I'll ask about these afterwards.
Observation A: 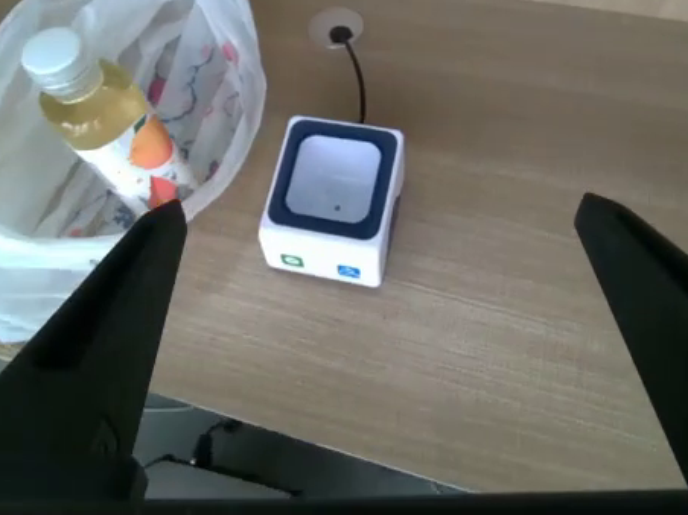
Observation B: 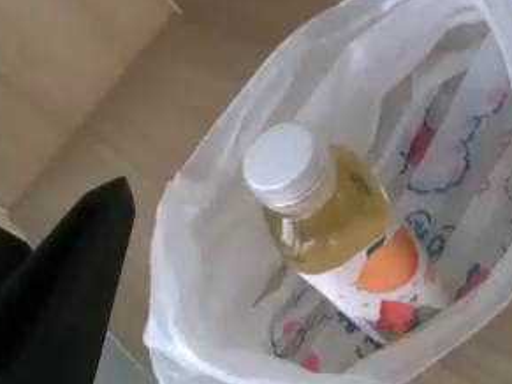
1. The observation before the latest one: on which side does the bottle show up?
left
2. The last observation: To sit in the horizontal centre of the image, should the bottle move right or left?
left
